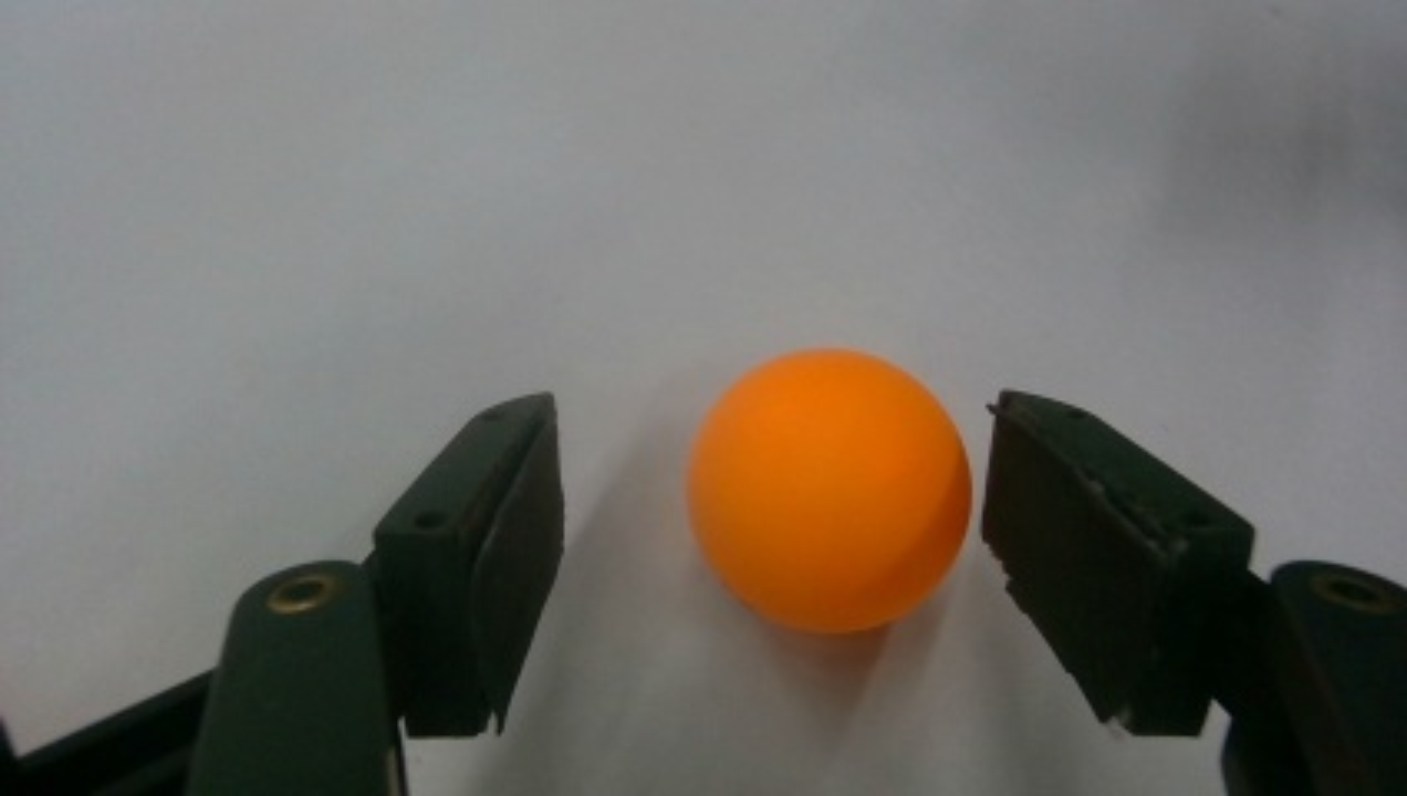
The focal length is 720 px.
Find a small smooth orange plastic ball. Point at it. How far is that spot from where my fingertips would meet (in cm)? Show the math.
Where the fingertips would meet: at (765, 446), depth ≈ 11.4 cm
Small smooth orange plastic ball: at (831, 489), depth ≈ 8.8 cm
Forward = object depth − fingertip depth = 8.8 − 11.4 = -2.6 cm
Right of the fingertips ≈ 0.6 cm
Down from the fingertips ≈ 0.4 cm
Straight-line distance = √(forward² + right² + down²) = √((-2.6)² + 0.6² + 0.4²) = 2.7 cm
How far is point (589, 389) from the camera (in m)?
0.136
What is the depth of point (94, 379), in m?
0.129
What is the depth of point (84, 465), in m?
0.120
